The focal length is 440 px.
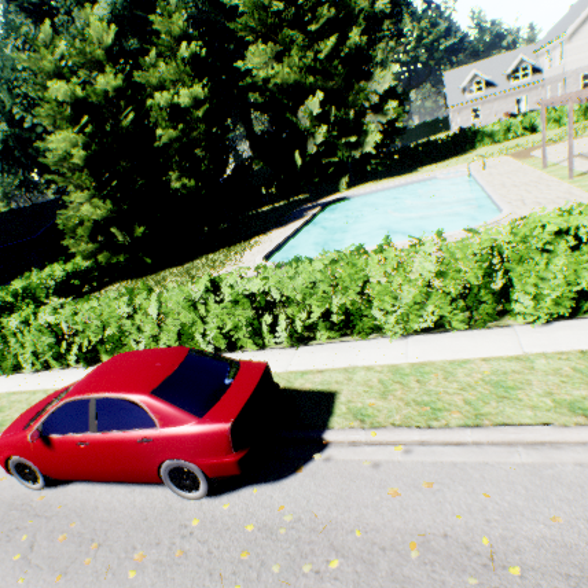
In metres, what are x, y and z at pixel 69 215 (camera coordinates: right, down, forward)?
(-11.84, -4.06, 22.34)

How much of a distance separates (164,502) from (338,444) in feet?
8.44

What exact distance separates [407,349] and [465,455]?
2.97 metres

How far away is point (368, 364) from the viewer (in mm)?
8062

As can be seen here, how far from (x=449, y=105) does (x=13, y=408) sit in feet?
213

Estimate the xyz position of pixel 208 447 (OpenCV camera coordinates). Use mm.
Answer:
(-1080, 1916, 5205)

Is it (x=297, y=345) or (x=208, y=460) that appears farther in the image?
(x=297, y=345)

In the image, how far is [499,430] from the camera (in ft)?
18.5

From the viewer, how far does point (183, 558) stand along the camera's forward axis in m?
4.66

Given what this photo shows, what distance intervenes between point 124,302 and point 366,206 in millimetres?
28132

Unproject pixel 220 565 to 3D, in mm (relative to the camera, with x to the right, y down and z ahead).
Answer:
(-812, 2986, 4486)

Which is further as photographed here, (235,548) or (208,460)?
(208,460)

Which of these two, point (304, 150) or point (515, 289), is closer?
point (515, 289)

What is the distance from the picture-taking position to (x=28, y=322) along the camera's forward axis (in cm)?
1239

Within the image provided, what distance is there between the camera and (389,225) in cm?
3187

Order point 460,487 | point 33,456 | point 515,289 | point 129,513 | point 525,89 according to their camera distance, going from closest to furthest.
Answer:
point 460,487
point 129,513
point 33,456
point 515,289
point 525,89

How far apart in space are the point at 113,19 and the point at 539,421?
44.0m

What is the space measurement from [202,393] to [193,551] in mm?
1895

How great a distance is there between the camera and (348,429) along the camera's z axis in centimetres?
628

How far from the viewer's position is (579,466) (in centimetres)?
501

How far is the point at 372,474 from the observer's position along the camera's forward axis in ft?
17.9

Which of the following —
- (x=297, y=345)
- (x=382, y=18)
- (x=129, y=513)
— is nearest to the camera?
(x=129, y=513)

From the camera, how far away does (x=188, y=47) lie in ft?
112
